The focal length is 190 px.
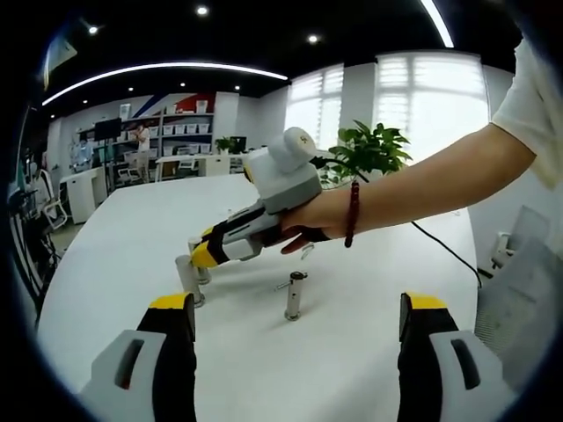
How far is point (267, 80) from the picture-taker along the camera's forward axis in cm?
429.9

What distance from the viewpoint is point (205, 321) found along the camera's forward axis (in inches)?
6.48

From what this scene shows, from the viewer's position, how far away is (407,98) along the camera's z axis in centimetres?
185.5

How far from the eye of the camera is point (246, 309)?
193 mm

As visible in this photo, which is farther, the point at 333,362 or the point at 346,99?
the point at 346,99

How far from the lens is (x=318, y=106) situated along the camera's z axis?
128.49 inches

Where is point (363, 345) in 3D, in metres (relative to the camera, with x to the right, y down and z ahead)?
(0.075, 0.139, 0.152)

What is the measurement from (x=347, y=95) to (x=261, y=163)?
10.876ft

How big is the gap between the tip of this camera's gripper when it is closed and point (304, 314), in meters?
0.100

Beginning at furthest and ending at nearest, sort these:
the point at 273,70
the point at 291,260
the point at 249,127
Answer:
1. the point at 249,127
2. the point at 273,70
3. the point at 291,260

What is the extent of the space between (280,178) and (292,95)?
4666 mm

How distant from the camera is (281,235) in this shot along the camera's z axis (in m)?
0.198

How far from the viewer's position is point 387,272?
0.280m

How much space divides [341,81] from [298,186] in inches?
139.15

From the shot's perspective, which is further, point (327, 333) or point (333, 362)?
point (327, 333)

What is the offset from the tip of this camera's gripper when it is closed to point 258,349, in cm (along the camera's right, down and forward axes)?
(-3.8, 7.4, 2.9)

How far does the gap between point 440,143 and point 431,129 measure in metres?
0.220

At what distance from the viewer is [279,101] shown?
428.2 centimetres

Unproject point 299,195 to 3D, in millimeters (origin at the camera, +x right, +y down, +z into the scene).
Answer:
(6, -18, 179)

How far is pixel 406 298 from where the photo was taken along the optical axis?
8.7 centimetres

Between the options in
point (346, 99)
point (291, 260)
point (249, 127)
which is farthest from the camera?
point (249, 127)

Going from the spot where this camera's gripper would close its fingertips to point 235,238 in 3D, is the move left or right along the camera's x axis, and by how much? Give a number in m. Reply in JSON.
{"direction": "left", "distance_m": 0.062}

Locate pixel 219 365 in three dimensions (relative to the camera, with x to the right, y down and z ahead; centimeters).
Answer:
(-6.8, 13.9, 11.8)

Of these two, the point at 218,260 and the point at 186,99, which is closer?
the point at 218,260

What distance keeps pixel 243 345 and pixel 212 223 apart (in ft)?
1.018

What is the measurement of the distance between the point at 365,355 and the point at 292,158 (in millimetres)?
209

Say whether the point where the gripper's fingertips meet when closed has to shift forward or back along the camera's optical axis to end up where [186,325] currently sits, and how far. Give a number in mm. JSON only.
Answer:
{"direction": "back", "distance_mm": 50}
